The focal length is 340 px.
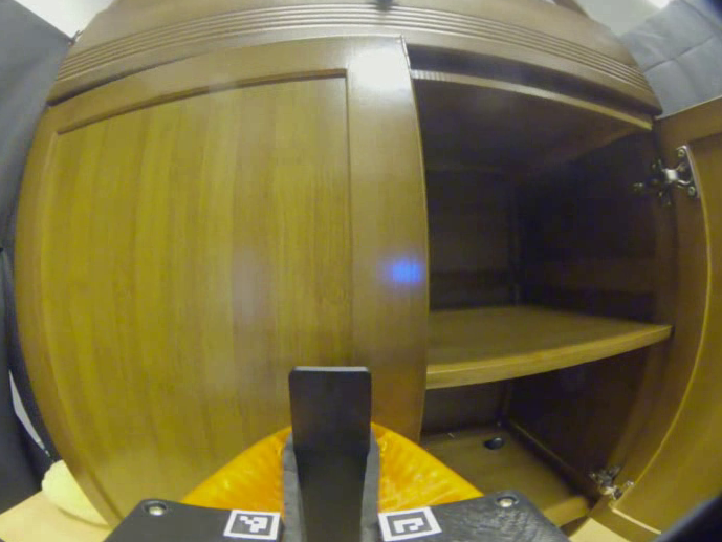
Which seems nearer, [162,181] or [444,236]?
[162,181]

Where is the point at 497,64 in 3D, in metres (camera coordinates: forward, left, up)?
(0.163, -0.092, 0.147)

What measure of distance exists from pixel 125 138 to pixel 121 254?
0.221ft

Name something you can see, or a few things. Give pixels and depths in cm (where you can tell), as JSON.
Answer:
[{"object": "shoe cabinet", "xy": [326, 16], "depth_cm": 14.2}, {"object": "shelf", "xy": [535, 341]}]

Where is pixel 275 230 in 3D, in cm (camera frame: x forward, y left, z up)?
(12.9, 3.4, 1.9)

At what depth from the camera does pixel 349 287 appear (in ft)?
0.428

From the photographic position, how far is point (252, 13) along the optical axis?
0.136 m

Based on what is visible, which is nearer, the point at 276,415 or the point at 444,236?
the point at 276,415

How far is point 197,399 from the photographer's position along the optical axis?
12.9 cm

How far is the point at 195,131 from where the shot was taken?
0.126 meters

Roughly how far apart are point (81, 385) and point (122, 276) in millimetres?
82

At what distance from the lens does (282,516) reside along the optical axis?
6.8 cm

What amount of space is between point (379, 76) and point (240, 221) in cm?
9.5

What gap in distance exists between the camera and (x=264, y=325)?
0.130 metres

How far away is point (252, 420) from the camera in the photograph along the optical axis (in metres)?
0.129

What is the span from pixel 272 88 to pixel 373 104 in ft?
0.153

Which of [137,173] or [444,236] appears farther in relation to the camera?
[444,236]

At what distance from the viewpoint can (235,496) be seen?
7.5cm
